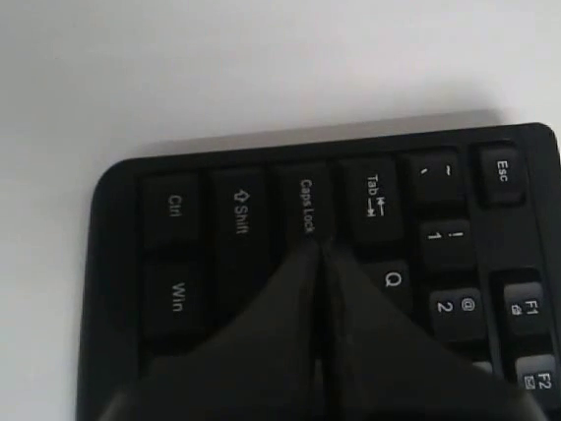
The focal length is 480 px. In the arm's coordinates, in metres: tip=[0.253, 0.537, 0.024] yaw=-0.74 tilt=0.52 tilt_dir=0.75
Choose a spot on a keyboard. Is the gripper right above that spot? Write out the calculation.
Keyboard: pixel (454, 218)
Going straight down, the gripper lands at: (312, 289)
Gap right in the image ≈ 0.039 m
Gap up in the image ≈ 0.022 m
Image right, in the arm's axes = (cos(yaw), sin(yaw)) = (cos(-0.74), sin(-0.74)) = (0.738, -0.674)
Image up, in the arm's axes = (-sin(yaw), cos(yaw)) = (0.674, 0.738)
Move = gap right * image right + gap up * image up = 0.039 * (0.738, -0.674) + 0.022 * (0.674, 0.738) = (0.044, -0.010) m
Goal = tip + move = (0.253, 0.537) + (0.044, -0.010) = (0.297, 0.527) m
Length of the move = sqrt(0.044^2 + (-0.010)^2) = 0.045 m
Lined up (within 0.02 m)? 0.045 >= 0.02, so no
